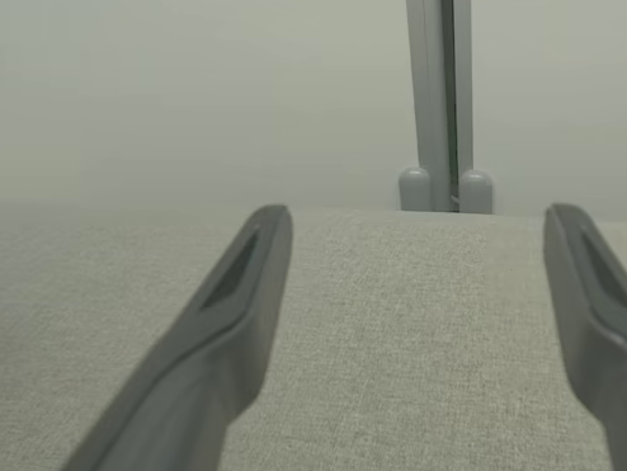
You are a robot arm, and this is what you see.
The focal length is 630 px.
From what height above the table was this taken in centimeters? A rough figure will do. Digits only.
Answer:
20
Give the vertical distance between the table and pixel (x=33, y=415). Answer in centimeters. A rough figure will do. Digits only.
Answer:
0
